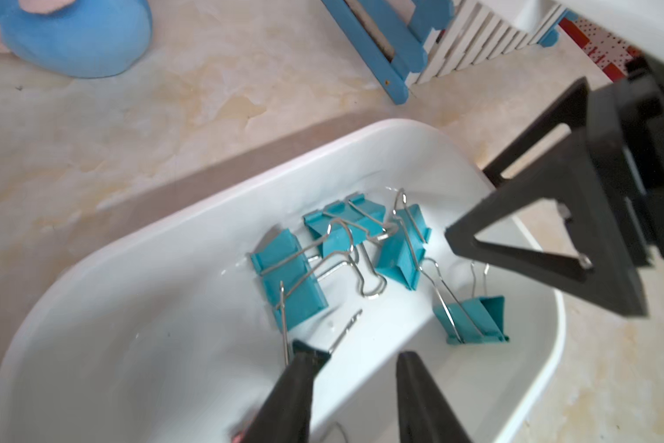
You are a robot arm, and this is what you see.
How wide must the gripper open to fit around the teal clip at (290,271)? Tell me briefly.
The width of the teal clip at (290,271) is 33 mm.
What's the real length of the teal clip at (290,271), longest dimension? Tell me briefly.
From one end to the other, the teal clip at (290,271) is roughly 50 mm.
